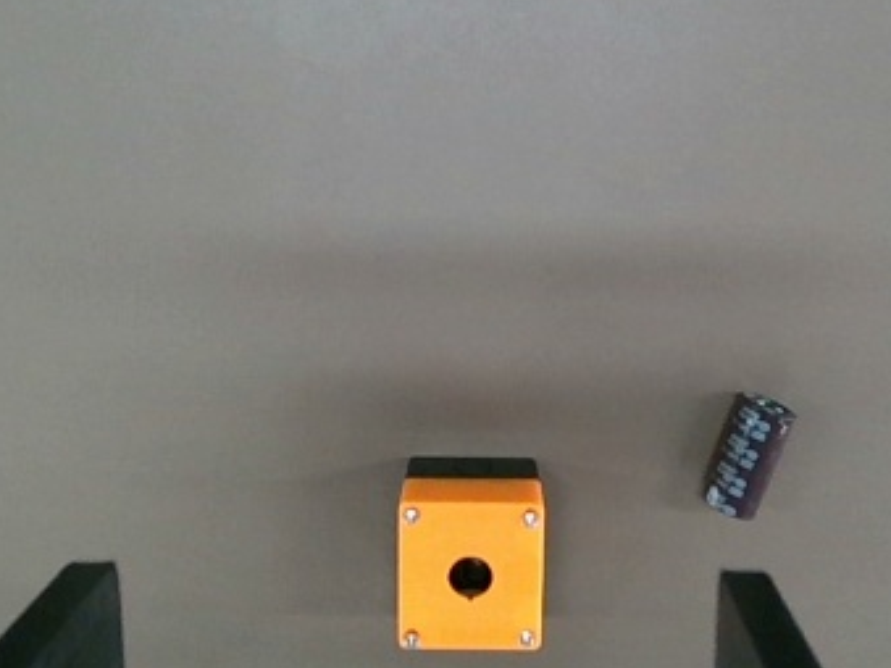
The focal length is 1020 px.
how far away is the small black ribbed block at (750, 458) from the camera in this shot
Around 53.5 cm.
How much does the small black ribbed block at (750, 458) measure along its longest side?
Around 6.7 cm.
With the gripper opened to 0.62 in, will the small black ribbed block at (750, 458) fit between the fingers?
No.
